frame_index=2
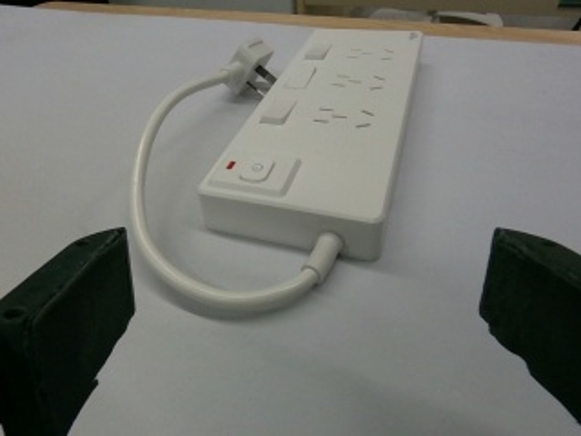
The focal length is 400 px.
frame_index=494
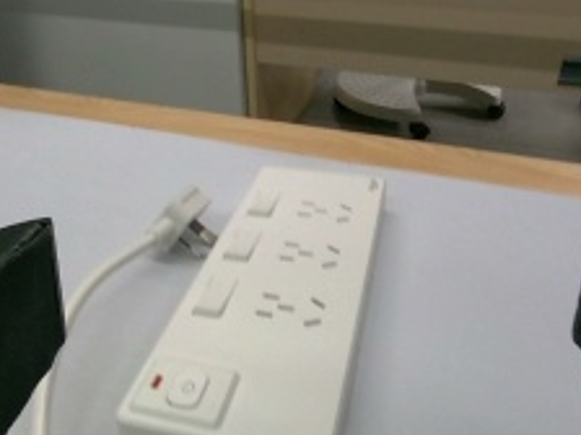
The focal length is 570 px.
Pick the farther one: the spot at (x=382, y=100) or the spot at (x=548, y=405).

The spot at (x=382, y=100).

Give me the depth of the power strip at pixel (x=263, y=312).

Roughly 27 centimetres.

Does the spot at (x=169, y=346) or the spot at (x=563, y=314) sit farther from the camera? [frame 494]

The spot at (x=563, y=314).

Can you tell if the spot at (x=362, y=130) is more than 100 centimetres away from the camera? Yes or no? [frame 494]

Yes.

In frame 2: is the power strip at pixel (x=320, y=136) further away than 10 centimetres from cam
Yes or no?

Yes.

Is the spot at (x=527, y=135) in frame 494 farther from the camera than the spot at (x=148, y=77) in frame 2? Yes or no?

Yes.

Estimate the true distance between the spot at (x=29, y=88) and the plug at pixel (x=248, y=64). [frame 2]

Roughly 22 centimetres.

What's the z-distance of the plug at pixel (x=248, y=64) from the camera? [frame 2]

Roughly 27 centimetres.

